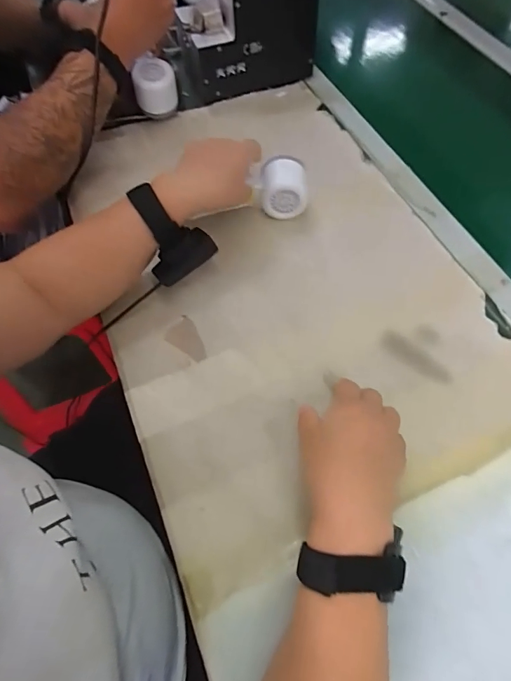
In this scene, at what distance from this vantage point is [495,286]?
18.76 inches

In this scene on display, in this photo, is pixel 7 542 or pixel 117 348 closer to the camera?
pixel 7 542

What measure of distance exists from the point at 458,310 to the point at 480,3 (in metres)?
1.08

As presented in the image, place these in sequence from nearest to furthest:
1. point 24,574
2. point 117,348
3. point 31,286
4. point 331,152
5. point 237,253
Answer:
1. point 24,574
2. point 31,286
3. point 117,348
4. point 237,253
5. point 331,152

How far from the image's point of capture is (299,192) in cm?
51.0

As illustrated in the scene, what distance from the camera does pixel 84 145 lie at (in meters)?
0.51

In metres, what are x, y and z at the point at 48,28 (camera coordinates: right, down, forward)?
(-0.307, -0.463, 0.655)

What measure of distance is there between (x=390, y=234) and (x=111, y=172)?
1.245 feet

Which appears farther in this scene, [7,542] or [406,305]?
[406,305]

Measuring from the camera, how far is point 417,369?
43.0 cm

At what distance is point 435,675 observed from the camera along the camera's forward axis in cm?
29.3

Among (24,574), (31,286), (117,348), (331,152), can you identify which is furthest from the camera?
(331,152)

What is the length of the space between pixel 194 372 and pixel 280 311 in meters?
0.12

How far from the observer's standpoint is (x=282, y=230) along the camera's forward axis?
1.760 feet

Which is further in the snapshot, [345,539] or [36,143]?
[36,143]

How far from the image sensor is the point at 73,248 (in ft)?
1.30

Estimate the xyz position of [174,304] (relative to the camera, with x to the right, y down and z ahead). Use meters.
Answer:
(-0.089, -0.039, 0.473)

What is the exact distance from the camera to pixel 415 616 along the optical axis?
31.4 cm

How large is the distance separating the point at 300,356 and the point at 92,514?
0.846ft

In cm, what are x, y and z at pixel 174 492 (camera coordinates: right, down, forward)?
(-7.1, 13.5, 37.2)

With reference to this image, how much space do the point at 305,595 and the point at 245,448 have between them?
0.477ft

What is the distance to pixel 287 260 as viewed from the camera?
50.8cm

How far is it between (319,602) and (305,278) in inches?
13.22
